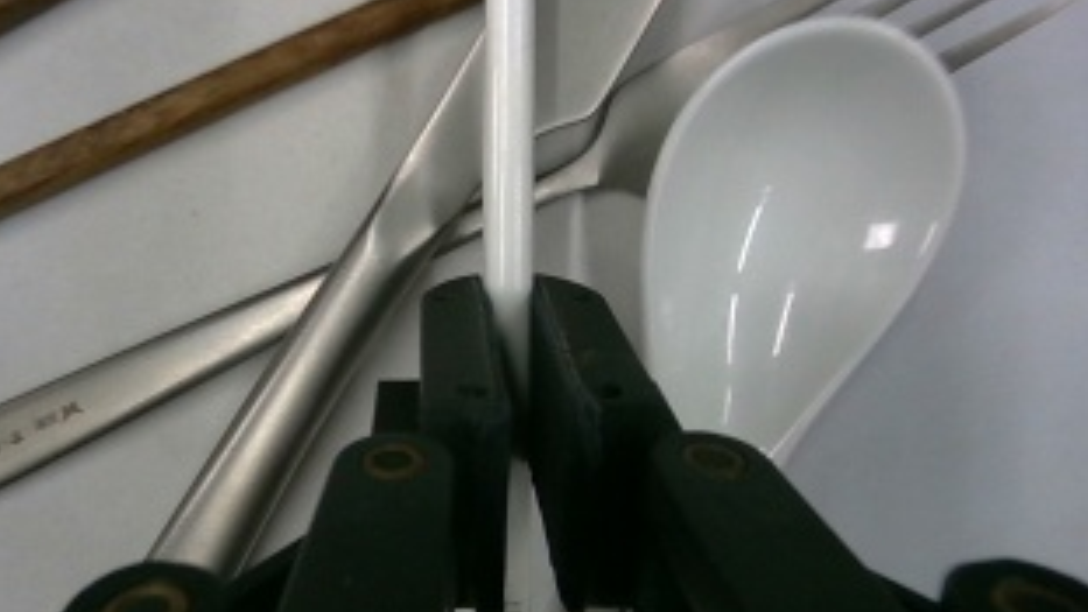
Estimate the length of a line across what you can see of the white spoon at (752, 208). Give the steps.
Real span ≈ 4.1 cm
Edge pixels: (658, 161), (915, 289)
Span in the image = sqrt((915 - 658)^2 + (289 - 161)^2) = 287 px
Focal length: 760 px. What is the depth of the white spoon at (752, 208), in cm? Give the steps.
Depth = focal length * real span / span in the image = 760 * 4.1 / 287 = 10.9 cm
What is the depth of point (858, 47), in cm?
10.2
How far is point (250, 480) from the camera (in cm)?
12.3
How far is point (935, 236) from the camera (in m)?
0.107
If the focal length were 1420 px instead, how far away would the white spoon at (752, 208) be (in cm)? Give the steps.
Depth = focal length * real span / span in the image = 1420 * 4.1 / 287 = 20.3 cm
